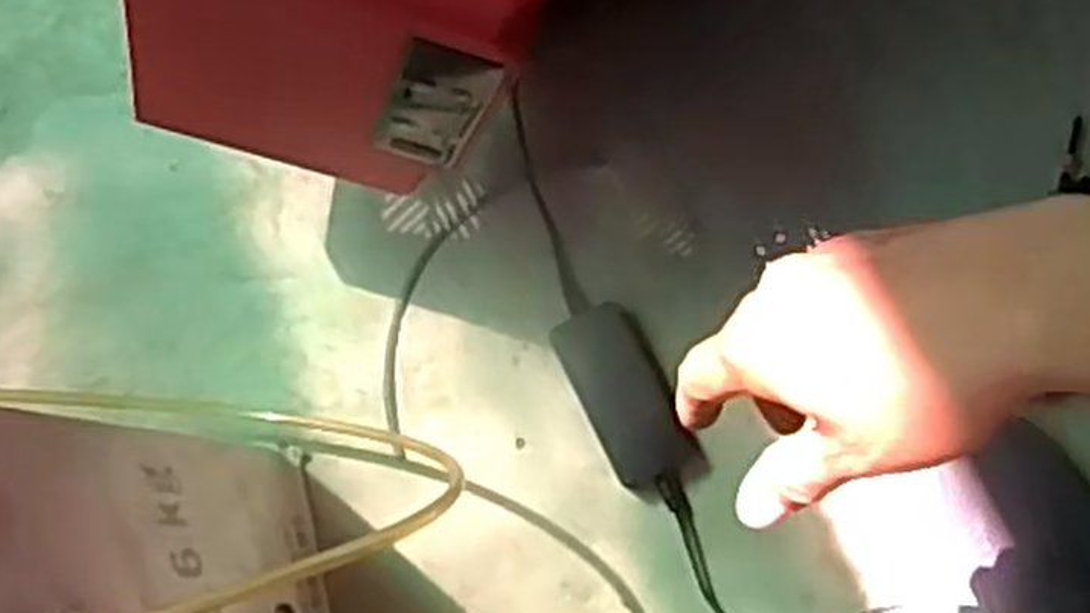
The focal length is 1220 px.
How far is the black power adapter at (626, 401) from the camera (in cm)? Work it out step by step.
Edges: (581, 306), (673, 490)
True span ≈ 13.9 cm
Span in the image = √((673 - 581)² + (490 - 306)²) = 206 px
Depth = focal length × true span / span in the image = 1220 × 13.9 / 206 = 82.3 cm
